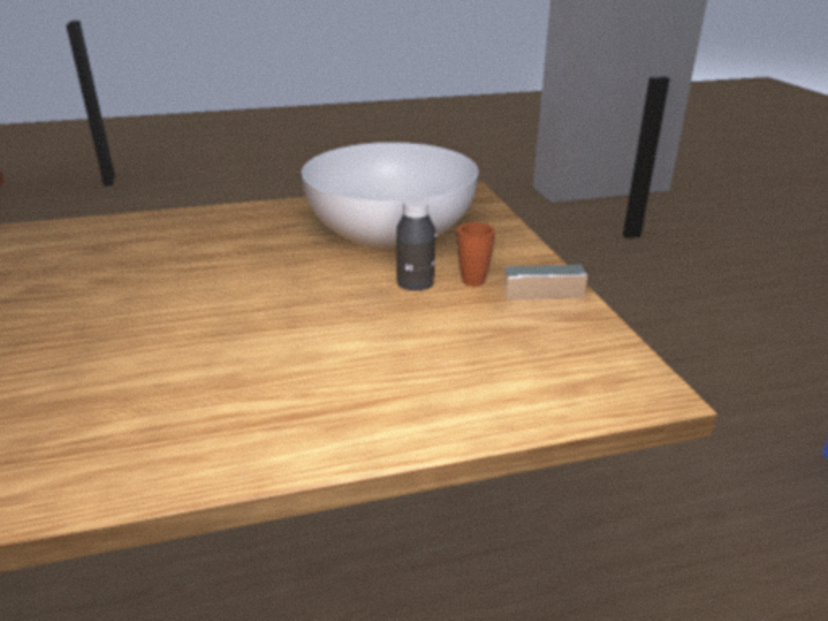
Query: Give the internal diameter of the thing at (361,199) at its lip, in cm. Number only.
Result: 23.5
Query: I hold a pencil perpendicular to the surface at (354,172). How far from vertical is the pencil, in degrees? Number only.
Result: 68
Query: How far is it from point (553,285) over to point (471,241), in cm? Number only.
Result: 10.9
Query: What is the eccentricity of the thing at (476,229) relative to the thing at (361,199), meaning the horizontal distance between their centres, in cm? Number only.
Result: 18.8
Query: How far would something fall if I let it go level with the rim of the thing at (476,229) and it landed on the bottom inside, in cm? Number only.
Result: 6.0
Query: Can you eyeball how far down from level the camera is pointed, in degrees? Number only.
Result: 30
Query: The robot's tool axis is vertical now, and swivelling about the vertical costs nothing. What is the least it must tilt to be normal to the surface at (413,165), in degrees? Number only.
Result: 73
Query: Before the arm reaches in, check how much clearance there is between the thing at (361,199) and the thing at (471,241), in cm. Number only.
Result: 4.7
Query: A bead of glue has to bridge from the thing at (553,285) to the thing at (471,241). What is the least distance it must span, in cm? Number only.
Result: 2.0
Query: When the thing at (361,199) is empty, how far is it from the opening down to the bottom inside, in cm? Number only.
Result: 8.8
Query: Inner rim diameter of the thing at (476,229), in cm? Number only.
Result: 3.6
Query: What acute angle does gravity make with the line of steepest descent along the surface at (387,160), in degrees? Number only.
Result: 13
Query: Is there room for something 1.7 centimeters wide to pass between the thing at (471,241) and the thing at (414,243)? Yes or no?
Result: Yes
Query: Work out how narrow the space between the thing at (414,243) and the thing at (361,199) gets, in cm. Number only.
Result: 2.0
